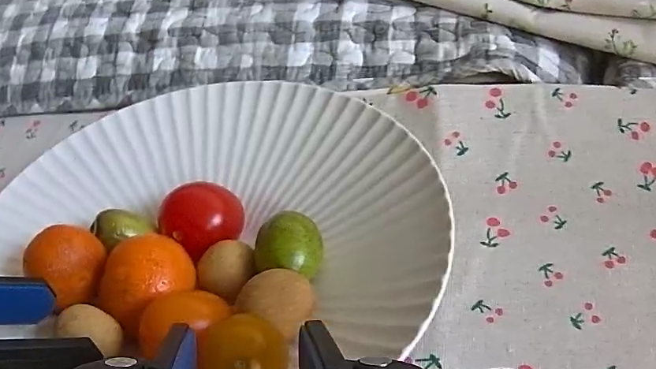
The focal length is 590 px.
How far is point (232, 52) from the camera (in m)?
0.37
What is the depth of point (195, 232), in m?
0.25
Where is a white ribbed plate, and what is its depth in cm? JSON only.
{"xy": [318, 153], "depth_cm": 27.9}
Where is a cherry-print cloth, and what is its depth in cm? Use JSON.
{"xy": [655, 256], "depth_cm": 21.1}
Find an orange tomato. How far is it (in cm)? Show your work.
Position in the image: (213, 306)
Edge pixels: (138, 332), (227, 305)
Apparent span = sqrt((227 - 138)^2 + (332 - 305)^2) = 93 px
Physical span: about 3.4 cm
Depth = focal length * physical span / apparent span = 590 * 3.4 / 93 = 21.6 cm
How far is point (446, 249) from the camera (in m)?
0.20
